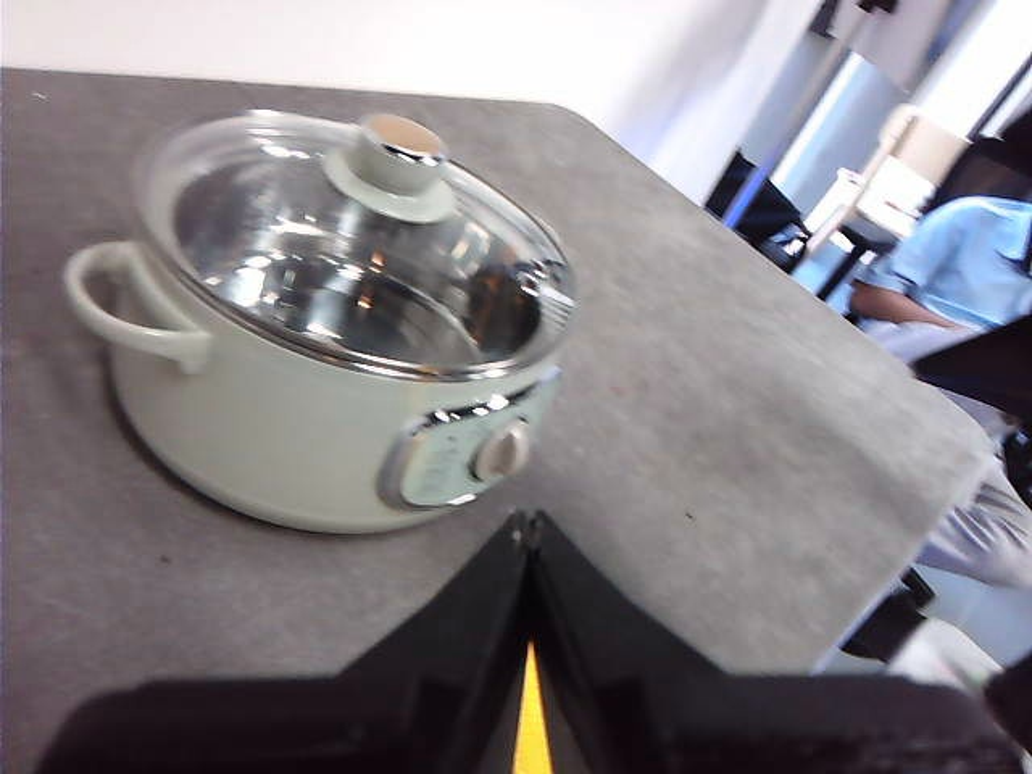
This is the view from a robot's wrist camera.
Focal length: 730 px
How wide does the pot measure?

roughly 9.1 inches

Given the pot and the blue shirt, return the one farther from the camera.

the blue shirt

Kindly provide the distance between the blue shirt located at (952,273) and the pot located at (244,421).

roughly 63.9 inches

